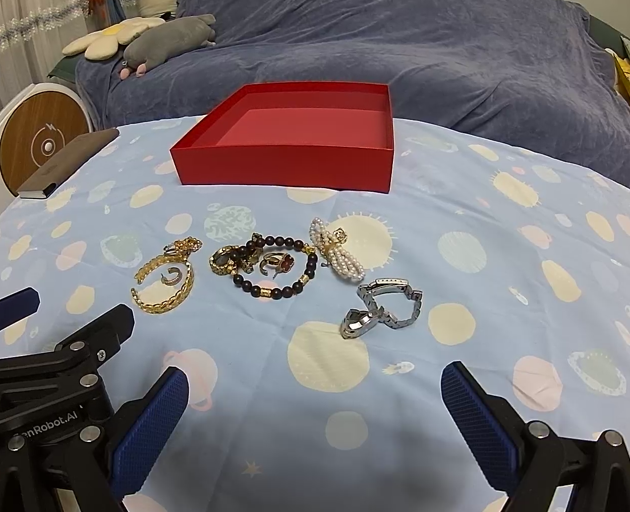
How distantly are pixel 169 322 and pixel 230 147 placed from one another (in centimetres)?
18.3

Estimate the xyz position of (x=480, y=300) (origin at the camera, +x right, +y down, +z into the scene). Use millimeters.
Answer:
(128, 33, 213)

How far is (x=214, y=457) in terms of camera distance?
0.479 feet

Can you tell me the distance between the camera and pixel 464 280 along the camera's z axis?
0.228 meters

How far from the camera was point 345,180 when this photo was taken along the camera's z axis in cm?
30.5

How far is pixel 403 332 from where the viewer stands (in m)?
0.200

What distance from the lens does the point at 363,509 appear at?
0.123 metres

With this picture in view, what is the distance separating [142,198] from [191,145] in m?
0.089

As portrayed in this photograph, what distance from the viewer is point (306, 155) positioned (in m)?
0.290

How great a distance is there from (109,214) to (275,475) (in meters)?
0.336

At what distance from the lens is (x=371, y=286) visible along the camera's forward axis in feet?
0.734

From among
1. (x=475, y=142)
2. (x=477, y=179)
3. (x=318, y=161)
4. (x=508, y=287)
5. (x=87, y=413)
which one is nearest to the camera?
(x=87, y=413)

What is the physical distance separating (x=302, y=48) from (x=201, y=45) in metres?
0.538

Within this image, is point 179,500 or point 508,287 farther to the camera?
point 508,287

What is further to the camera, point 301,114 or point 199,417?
point 301,114

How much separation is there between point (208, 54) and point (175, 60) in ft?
0.523

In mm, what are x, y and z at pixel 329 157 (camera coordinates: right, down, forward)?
(14, -95, 288)

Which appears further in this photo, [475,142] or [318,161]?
[475,142]

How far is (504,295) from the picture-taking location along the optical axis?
0.214m

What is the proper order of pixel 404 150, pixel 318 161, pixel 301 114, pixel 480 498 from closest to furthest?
pixel 480 498 < pixel 318 161 < pixel 404 150 < pixel 301 114

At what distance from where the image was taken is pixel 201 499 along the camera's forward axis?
127mm

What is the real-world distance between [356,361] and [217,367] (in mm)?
91

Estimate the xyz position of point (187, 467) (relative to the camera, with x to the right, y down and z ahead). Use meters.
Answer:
(-0.075, 0.123, 0.140)
